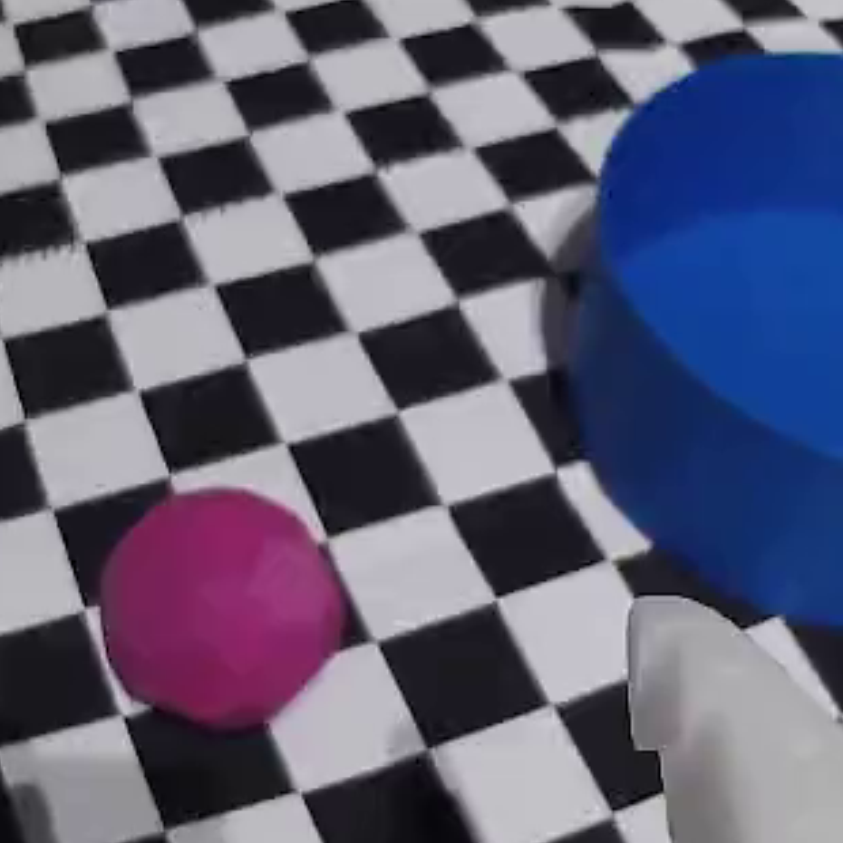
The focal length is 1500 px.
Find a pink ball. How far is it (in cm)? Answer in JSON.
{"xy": [221, 602], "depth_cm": 19.2}
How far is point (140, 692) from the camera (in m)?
0.197
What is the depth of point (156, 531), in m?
0.199
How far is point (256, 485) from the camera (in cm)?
24.0
